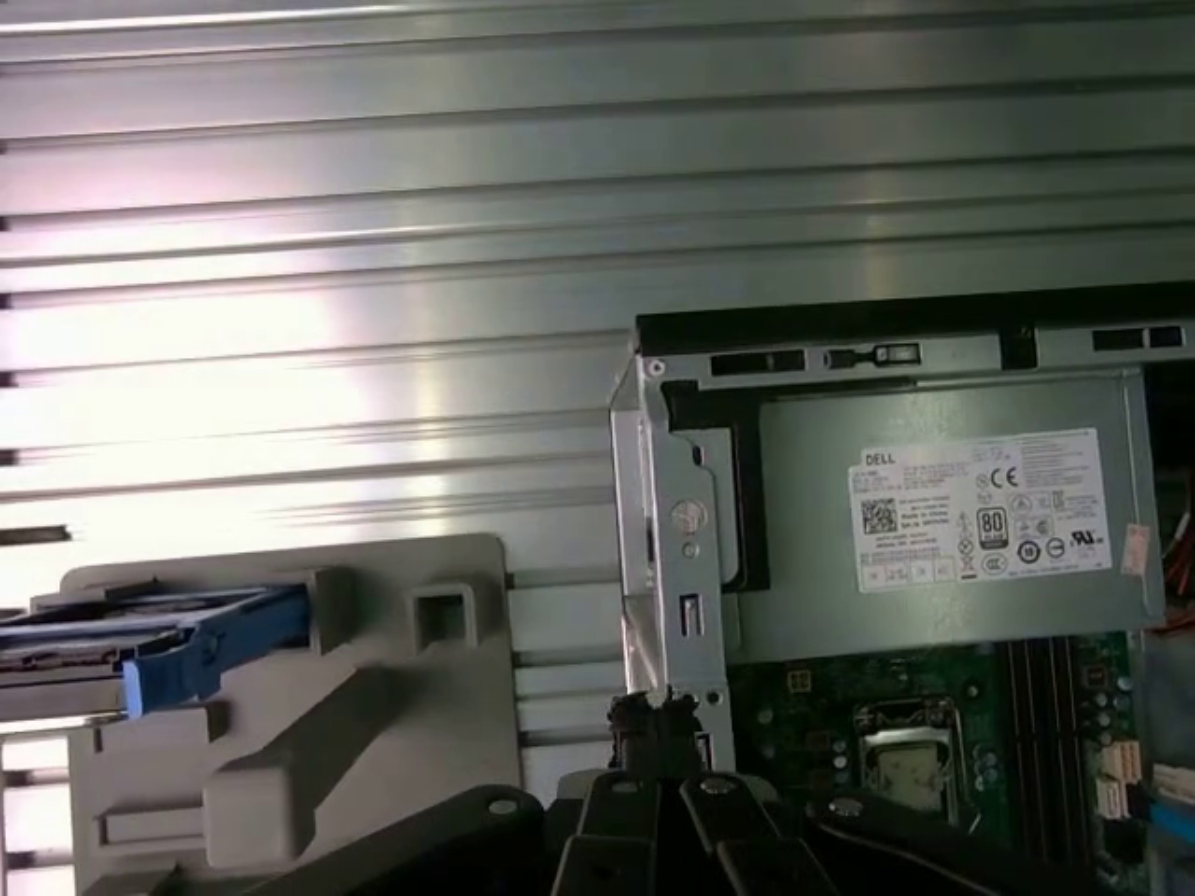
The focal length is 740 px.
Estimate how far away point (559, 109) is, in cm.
38.0
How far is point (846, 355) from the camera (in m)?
0.21
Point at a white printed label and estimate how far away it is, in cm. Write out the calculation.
Pixel: (990, 508)
Endpoints: (854, 522), (1103, 498)
Span in pixels = √((1103 - 854)² + (522 - 498)²) = 250 px
Real span ≈ 7.7 cm
Depth = focal length × real span / span in pixels = 740 × 7.7 / 250 = 22.8 cm
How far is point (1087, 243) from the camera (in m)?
0.39
